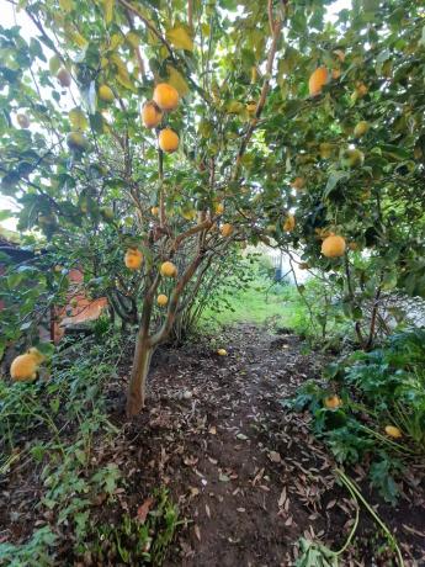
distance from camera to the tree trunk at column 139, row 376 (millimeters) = 1885
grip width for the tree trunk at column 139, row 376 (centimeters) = 9.0
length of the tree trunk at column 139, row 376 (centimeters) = 45.0
